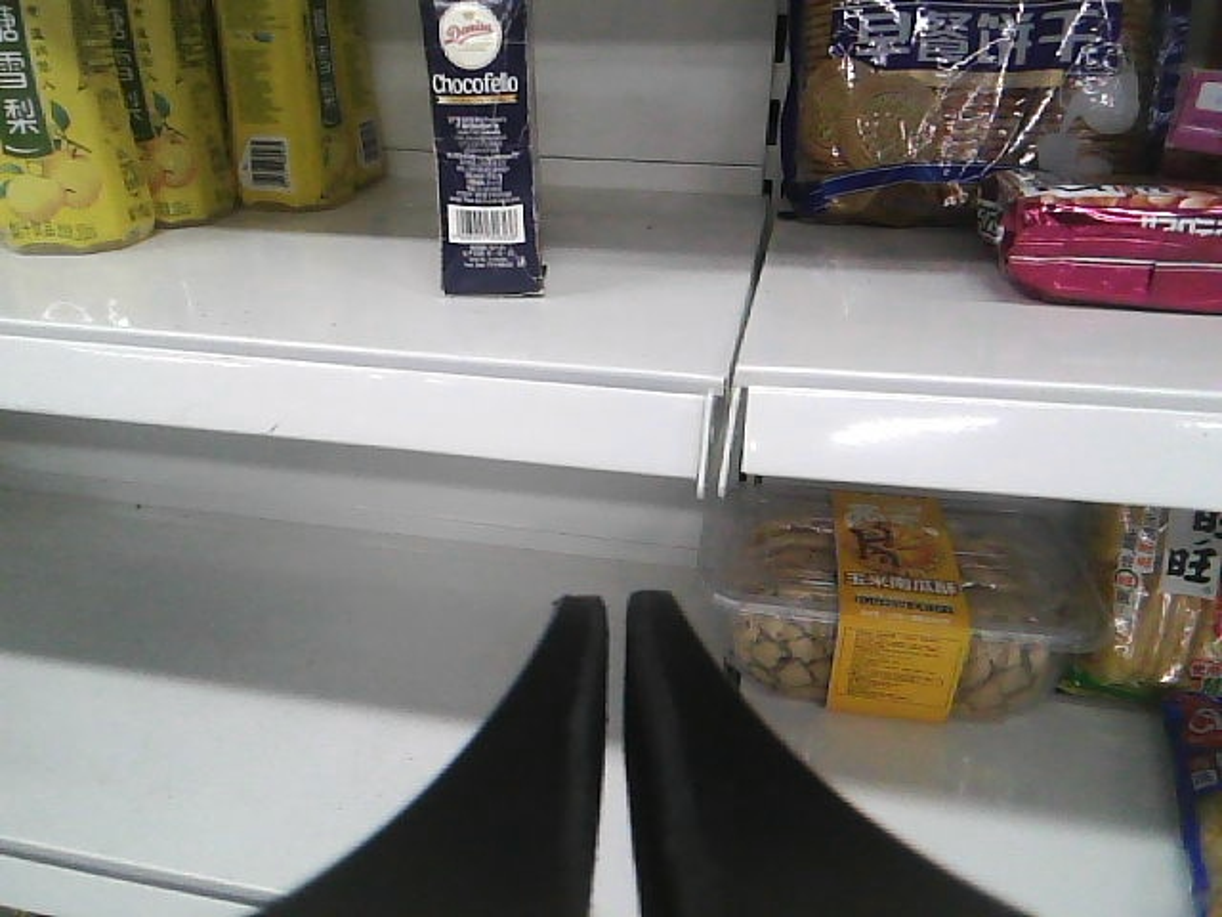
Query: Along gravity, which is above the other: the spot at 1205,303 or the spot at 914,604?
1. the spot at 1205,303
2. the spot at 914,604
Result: 1
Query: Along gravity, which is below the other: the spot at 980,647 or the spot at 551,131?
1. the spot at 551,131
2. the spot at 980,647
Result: 2
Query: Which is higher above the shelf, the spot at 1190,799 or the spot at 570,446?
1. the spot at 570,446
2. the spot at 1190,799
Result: 1
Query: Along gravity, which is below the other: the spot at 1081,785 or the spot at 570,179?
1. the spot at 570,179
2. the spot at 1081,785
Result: 2
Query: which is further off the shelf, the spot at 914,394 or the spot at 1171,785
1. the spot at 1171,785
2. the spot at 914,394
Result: 2
